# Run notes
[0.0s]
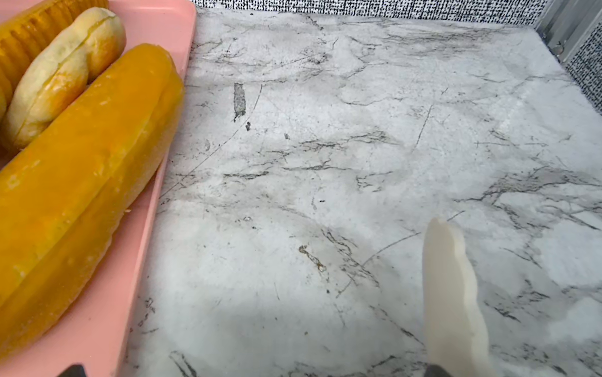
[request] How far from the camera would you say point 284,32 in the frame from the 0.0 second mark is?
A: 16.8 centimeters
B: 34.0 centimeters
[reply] B
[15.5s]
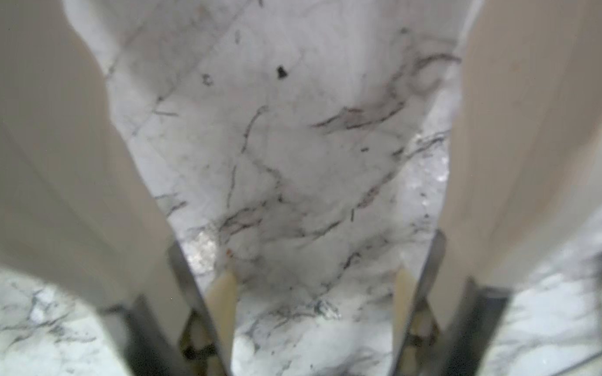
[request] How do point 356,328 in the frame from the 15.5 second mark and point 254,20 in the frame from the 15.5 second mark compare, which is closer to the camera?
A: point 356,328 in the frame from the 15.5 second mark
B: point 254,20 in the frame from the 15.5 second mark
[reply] B
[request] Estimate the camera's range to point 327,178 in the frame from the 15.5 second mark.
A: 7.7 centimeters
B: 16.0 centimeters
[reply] A
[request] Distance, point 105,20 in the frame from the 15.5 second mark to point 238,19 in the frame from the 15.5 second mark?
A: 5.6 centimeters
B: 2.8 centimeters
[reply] B
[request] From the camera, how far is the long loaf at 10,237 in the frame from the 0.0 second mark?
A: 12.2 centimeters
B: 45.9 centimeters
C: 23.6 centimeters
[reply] A
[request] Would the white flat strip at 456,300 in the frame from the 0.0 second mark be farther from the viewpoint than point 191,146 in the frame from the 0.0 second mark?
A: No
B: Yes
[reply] A
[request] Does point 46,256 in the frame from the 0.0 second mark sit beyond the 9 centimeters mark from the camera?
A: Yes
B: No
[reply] A
